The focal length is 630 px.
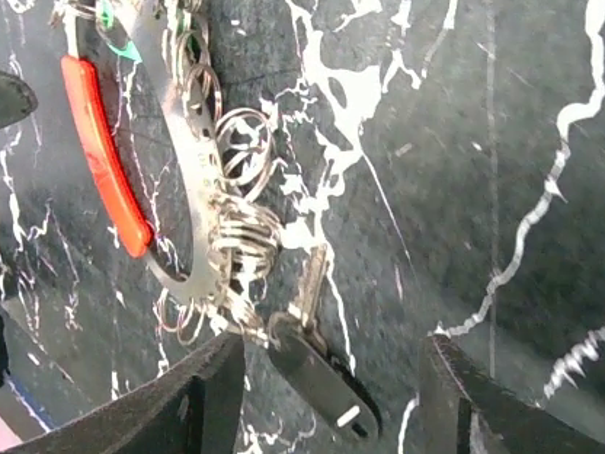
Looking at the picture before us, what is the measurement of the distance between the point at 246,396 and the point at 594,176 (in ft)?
0.548

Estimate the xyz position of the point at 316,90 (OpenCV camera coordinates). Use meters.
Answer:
(0.004, -0.038, 0.180)

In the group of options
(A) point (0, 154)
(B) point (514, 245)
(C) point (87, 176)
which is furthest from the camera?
(A) point (0, 154)

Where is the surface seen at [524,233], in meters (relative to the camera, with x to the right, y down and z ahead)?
(0.053, 0.002, 0.146)

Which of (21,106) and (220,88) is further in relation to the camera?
(21,106)

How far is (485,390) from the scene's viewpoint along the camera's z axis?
0.099 m

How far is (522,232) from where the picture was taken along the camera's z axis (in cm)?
14.6

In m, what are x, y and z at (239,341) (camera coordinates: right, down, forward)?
(-0.014, 0.027, 0.146)

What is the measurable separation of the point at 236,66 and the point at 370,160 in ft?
0.184

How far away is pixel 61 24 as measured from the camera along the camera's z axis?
26.4 centimetres

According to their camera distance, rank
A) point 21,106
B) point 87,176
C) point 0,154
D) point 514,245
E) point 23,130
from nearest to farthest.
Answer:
point 514,245 < point 21,106 < point 87,176 < point 23,130 < point 0,154

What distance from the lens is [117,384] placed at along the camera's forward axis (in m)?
0.333

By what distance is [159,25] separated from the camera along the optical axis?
0.207 metres

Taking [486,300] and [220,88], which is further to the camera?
[220,88]

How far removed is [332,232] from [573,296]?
2.94 inches

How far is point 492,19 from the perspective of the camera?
0.138 metres

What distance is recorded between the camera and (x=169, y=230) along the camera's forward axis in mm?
253

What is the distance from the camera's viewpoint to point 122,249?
28.4cm

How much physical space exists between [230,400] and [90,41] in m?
0.172

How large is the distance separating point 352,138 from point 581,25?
68mm

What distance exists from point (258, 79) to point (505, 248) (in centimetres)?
9.1

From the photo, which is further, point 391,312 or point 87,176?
point 87,176

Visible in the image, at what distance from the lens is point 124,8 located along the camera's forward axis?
8.91 inches
